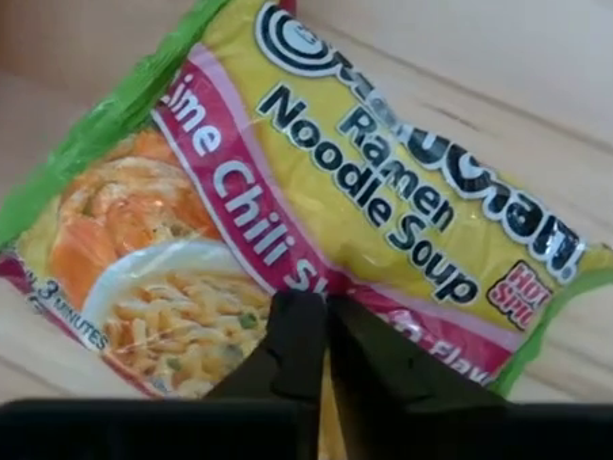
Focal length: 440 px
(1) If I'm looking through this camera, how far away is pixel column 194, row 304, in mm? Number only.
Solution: 104
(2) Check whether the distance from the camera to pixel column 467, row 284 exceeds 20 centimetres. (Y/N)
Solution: N.
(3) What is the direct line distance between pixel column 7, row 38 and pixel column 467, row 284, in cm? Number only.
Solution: 15.9
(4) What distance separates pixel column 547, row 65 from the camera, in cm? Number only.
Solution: 12.8
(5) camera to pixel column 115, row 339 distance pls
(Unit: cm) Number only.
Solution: 10.6
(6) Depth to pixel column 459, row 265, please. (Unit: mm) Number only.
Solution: 100
